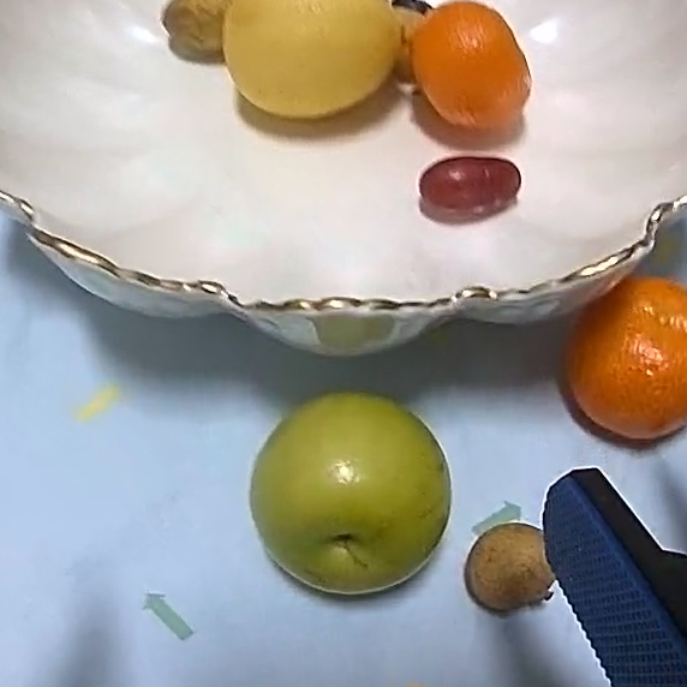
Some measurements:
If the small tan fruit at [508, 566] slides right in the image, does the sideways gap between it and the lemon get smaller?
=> No
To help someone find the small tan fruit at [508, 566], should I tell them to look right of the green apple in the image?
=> Yes
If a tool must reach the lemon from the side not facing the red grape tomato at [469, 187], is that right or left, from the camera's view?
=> Left
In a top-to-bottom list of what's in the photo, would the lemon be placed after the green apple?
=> No
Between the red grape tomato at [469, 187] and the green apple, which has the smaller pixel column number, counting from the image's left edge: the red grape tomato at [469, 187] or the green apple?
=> The green apple
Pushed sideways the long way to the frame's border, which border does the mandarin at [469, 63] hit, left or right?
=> Left
